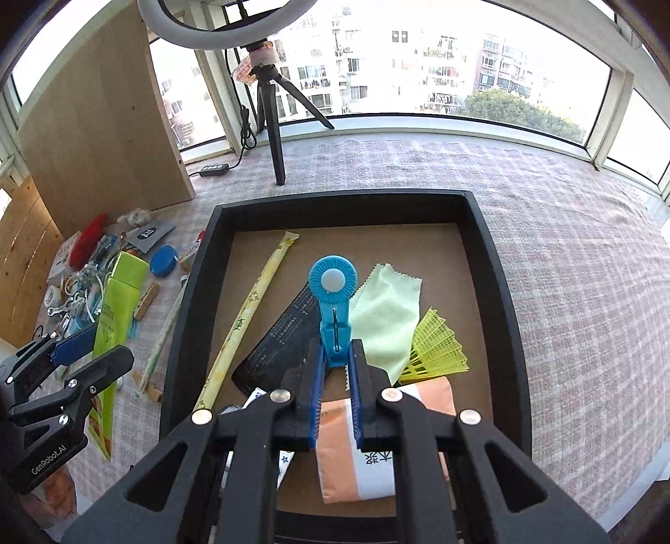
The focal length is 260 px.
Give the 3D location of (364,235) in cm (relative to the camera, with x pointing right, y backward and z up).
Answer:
(3.4, -30.3, 5.2)

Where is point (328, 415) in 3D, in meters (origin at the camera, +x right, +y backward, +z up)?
(-0.006, -0.171, -0.101)

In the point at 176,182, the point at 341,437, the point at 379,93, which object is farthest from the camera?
the point at 379,93

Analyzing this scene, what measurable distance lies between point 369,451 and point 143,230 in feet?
1.52

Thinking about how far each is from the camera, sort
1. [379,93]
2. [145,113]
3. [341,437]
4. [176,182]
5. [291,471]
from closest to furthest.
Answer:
1. [341,437]
2. [291,471]
3. [145,113]
4. [176,182]
5. [379,93]

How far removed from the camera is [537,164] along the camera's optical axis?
36.2 cm

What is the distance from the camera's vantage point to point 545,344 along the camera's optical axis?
209 mm

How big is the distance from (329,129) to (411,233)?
0.28m

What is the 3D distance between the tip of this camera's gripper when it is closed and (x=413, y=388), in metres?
0.09

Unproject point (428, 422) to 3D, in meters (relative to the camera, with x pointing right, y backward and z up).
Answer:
(0.027, -0.063, -0.042)

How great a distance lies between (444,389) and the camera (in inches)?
6.65

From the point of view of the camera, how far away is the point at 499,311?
199mm

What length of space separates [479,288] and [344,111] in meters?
0.41

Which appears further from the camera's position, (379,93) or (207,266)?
(379,93)

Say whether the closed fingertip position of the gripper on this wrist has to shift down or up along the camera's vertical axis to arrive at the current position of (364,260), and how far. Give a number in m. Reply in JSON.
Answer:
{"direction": "up", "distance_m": 0.057}

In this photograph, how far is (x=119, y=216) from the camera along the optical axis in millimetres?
398

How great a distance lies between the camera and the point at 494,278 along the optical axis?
0.691 ft

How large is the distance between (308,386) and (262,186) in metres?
0.37

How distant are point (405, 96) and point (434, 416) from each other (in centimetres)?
52.0

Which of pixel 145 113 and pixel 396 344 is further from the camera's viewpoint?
pixel 145 113

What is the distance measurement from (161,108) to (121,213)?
0.846 feet

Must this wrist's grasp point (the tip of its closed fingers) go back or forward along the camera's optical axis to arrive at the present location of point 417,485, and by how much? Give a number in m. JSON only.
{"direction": "back", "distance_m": 0.087}

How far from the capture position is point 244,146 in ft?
1.18

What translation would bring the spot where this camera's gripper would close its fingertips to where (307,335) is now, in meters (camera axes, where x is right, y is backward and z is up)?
(-0.027, -0.106, -0.016)

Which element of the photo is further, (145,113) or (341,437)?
(145,113)

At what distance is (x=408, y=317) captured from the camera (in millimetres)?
218

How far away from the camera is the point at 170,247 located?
0.32 meters
